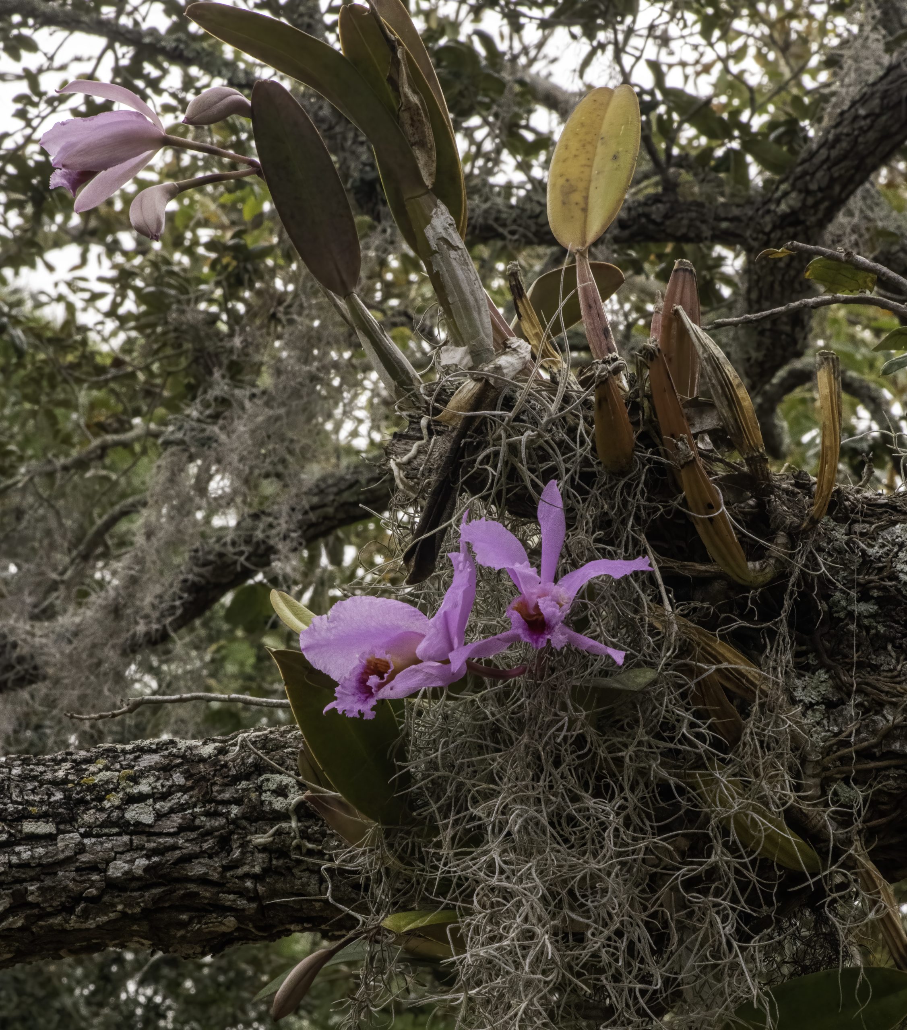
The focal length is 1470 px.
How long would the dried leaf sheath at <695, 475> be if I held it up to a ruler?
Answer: I make the dried leaf sheath at <695, 475> about 163 mm.
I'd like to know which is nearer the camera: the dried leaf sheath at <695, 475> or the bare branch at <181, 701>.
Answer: The dried leaf sheath, by the look of it.
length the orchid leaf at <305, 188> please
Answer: Around 155 mm long.
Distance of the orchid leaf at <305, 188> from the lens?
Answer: About 997 mm.
